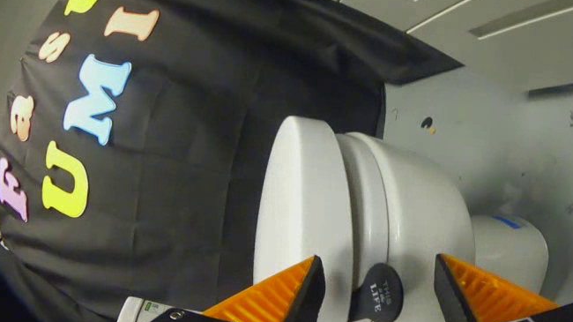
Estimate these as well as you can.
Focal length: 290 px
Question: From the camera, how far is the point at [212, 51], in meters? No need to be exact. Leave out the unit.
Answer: 1.06

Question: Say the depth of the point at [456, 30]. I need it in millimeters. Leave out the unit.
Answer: 274

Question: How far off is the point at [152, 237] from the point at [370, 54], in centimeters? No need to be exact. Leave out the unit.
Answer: 116

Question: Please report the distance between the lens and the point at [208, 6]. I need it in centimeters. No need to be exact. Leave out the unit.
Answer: 99

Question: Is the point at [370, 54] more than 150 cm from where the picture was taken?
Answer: no

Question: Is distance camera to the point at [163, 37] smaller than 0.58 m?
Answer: no

